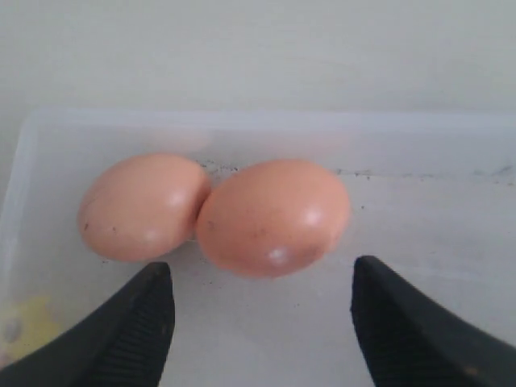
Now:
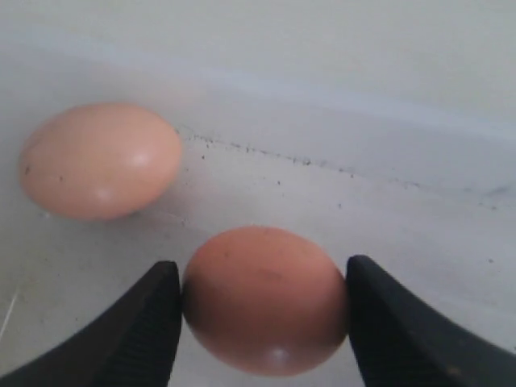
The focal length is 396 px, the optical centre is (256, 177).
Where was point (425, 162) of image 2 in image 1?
[436, 152]
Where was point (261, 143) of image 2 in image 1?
hidden
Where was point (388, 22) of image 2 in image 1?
[377, 29]
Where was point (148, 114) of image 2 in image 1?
[176, 159]
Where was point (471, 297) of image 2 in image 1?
[504, 272]
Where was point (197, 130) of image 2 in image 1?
[221, 162]
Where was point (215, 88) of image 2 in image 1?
[231, 121]
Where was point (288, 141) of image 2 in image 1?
[304, 156]
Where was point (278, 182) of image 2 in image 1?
hidden
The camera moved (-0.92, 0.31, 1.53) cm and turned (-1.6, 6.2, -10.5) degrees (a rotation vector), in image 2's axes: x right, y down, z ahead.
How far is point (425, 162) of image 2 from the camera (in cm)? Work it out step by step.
In image 1: (436, 152)
Lens distortion: small
Corrected for the turn = (436, 152) rotated by (1.6, -6.2, 10.5) degrees = (389, 170)
Parallax in x = 389 − 425 = -36 px
Pixels from centre = 389 − 256 = 133 px
Depth = (focal length × move right − pixels from centre × move ahead) ÷ parallax = (396 × (-0.92) − 133 × 1.53) ÷ (-36) = (-364.32 − 203.49) ÷ (-36) = -567.81 ÷ (-36) = 15.8 cm
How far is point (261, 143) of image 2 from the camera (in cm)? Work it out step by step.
In image 1: hidden, so can't triangulate
Depth by eye ≈ 16.5 cm
